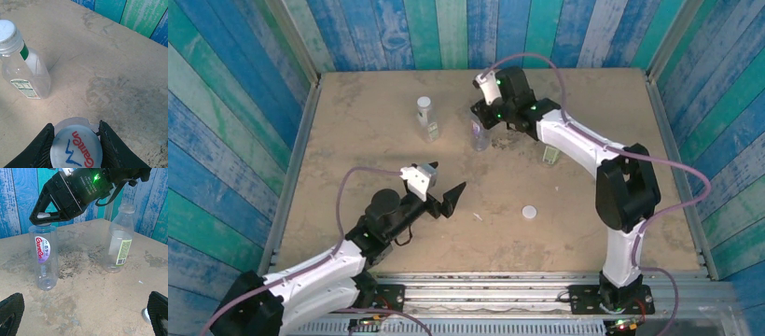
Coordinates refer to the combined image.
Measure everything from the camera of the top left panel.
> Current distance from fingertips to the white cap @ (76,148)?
17 mm
